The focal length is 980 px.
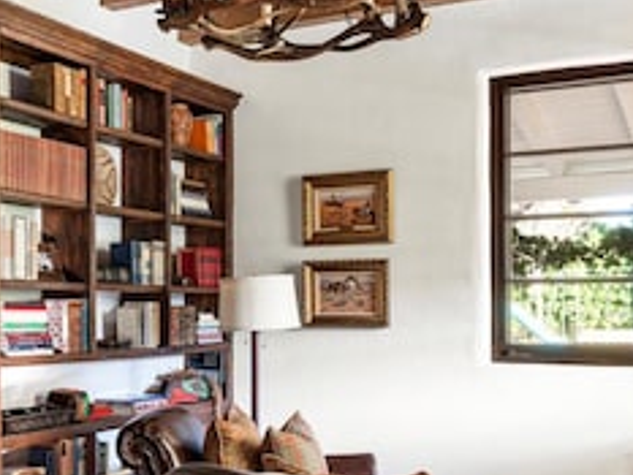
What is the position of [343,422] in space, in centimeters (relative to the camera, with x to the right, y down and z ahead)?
(15, 108, 570)

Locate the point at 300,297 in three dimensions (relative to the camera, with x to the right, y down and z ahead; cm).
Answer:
(-11, 36, 584)

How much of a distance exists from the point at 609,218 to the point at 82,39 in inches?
112

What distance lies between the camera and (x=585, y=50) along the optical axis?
5288mm

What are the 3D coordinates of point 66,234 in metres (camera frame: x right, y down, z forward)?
(-1.27, -0.01, 4.86)

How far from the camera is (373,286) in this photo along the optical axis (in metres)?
5.65

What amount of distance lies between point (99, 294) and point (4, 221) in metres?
1.02

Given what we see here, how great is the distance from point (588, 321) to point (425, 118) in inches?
55.4

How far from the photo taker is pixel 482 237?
5468mm

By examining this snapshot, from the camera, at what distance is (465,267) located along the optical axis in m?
5.45

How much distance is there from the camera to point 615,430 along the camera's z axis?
5041mm

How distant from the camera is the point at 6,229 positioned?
4.27 metres

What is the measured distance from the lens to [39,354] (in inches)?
172

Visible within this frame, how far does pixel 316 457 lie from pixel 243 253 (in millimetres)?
2604

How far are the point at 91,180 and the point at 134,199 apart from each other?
64 cm

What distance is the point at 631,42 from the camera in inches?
205

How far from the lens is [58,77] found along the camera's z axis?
4.66 meters

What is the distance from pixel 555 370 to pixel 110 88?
9.01 ft
